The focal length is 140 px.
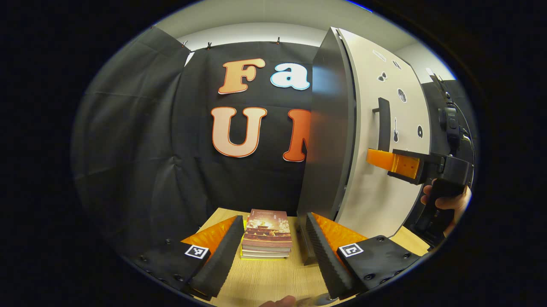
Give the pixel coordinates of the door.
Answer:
(380, 140)

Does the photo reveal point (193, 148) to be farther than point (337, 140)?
Yes

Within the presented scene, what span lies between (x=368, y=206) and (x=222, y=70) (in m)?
1.050

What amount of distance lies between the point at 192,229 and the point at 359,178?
3.535ft

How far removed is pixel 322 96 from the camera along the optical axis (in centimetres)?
40.0

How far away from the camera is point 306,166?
0.565 metres

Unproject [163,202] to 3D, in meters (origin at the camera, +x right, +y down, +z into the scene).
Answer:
(-0.652, 0.318, 0.567)

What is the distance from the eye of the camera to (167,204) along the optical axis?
1.954ft

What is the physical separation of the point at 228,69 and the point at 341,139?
854 millimetres

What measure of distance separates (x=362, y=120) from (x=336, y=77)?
0.537 ft

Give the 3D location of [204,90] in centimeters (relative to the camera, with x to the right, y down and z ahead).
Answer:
(-43.6, -46.6, 69.9)

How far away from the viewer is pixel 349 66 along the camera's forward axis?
21.8 cm

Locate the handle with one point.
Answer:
[383,123]

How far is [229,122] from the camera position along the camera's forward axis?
718mm

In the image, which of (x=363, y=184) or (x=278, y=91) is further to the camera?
(x=278, y=91)

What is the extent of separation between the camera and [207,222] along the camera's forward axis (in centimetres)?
56.4

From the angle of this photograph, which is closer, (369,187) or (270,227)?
(369,187)

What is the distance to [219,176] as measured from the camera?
756mm

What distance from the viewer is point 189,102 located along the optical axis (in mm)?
676
